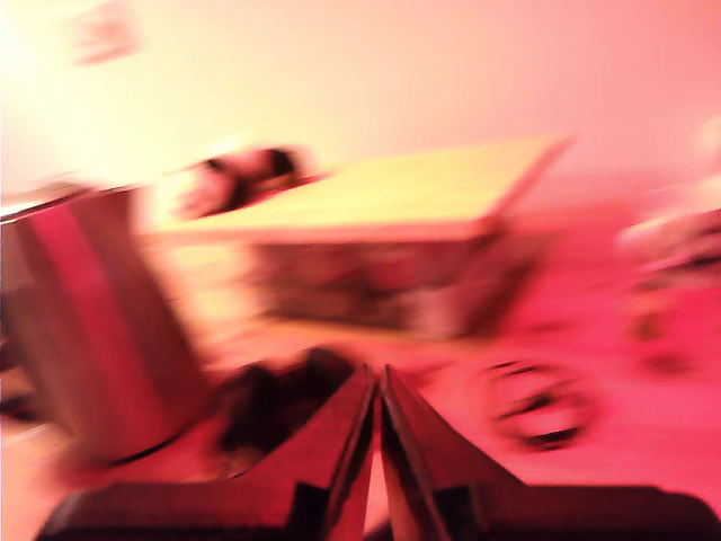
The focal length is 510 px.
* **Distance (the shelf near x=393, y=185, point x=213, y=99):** 51.5 cm.
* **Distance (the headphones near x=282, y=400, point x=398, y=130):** 55.1 cm.
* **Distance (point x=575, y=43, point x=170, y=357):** 65.6 cm.
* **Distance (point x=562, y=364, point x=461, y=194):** 17.6 cm.
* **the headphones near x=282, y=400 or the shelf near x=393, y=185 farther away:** The shelf.
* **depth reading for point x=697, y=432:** 34.1 cm.
